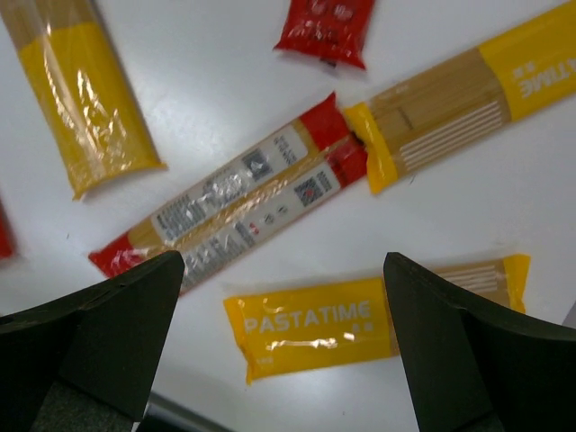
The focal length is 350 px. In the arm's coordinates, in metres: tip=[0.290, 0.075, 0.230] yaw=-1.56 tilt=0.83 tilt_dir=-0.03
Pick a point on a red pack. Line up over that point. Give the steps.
Red pack: at (325, 29)
Going straight down, the gripper lands at: (282, 224)
Offset right in the picture ≈ 0.040 m
Offset up in the picture ≈ 0.187 m
Picture right, in the arm's axes = (cos(yaw), sin(yaw)) = (cos(-1.56), sin(-1.56)) = (0.011, -1.000)
Picture up, in the arm's axes = (-sin(yaw), cos(yaw)) = (1.000, 0.011)
Move = offset right · picture right + offset up · picture up = 0.040 · (0.011, -1.000) + 0.187 · (1.000, 0.011) = (0.187, -0.038) m
New position = tip + move = (0.290, 0.075) + (0.187, -0.038) = (0.477, 0.037) m
Length of the move = √(0.187² + (-0.038)²) = 0.191 m
Lined up before the move (within 0.02 m)? 0.191 ≥ 0.02, so no
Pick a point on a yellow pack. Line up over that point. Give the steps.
Yellow pack: at (443, 110)
Going straight down, the gripper lands at: (282, 224)
Offset right in the picture ≈ 0.158 m
Offset up in the picture ≈ 0.114 m
Picture right, in the arm's axes = (cos(yaw), sin(yaw)) = (cos(-1.56), sin(-1.56)) = (0.011, -1.000)
Picture up, in the arm's axes = (-sin(yaw), cos(yaw)) = (1.000, 0.011)
Move = offset right · picture right + offset up · picture up = 0.158 · (0.011, -1.000) + 0.114 · (1.000, 0.011) = (0.116, -0.157) m
New position = tip + move = (0.290, 0.075) + (0.116, -0.157) = (0.406, -0.082) m
Length of the move = √(0.116² + (-0.157)²) = 0.195 m
Lined up before the move (within 0.02 m)? 0.195 ≥ 0.02, so no
